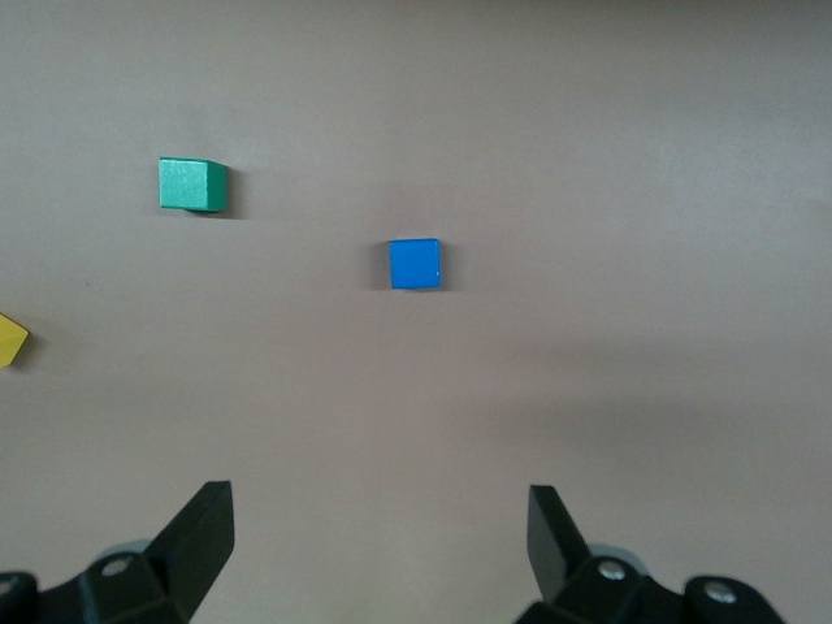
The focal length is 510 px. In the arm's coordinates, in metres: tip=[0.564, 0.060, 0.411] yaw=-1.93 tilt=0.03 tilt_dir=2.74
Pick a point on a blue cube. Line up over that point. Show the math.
Blue cube: pixel (416, 264)
Where the gripper would land: (406, 313)
Gap right in the picture: about 0.012 m
Gap up in the picture: about 0.058 m
Picture right, in the arm's axes = (cos(yaw), sin(yaw)) = (cos(-1.93), sin(-1.93)) = (-0.352, -0.936)
Picture up, in the arm's axes = (-sin(yaw), cos(yaw)) = (0.936, -0.352)
Move = gap right * picture right + gap up * picture up = 0.012 * (-0.352, -0.936) + 0.058 * (0.936, -0.352) = (0.050, -0.032) m
Target = tip + move = (0.564, 0.060) + (0.050, -0.032) = (0.614, 0.028) m
Length of the move = sqrt(0.050^2 + (-0.032)^2) = 0.059 m
Lined up already (within 0.02 m)? 0.059 >= 0.02, so no
